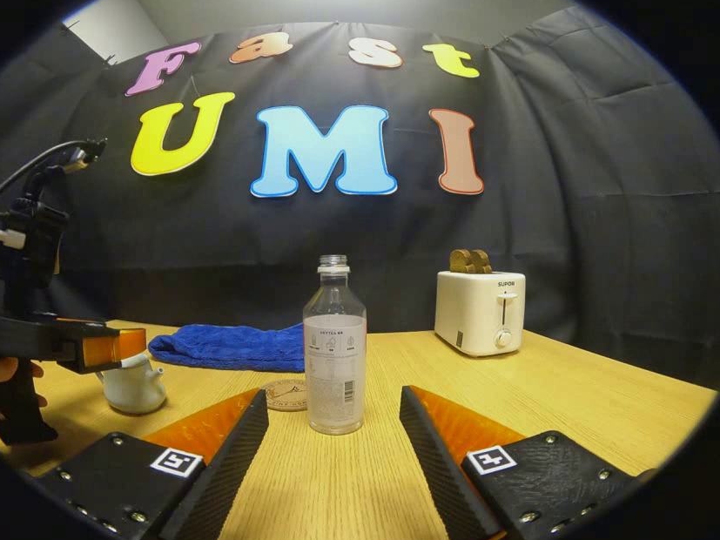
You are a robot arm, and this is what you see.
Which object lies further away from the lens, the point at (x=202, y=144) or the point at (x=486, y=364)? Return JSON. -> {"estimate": "point at (x=202, y=144)"}
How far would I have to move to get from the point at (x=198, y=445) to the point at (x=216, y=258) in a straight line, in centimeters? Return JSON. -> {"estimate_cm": 60.3}
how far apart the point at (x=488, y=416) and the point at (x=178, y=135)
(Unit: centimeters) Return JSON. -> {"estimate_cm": 94.2}
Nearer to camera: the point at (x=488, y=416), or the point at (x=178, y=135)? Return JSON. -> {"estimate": "point at (x=488, y=416)"}
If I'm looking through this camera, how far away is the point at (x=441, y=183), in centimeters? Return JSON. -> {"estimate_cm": 63.5}
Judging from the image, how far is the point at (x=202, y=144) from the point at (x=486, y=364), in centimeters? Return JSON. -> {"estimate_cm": 83.3}
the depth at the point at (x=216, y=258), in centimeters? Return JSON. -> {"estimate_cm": 59.5}
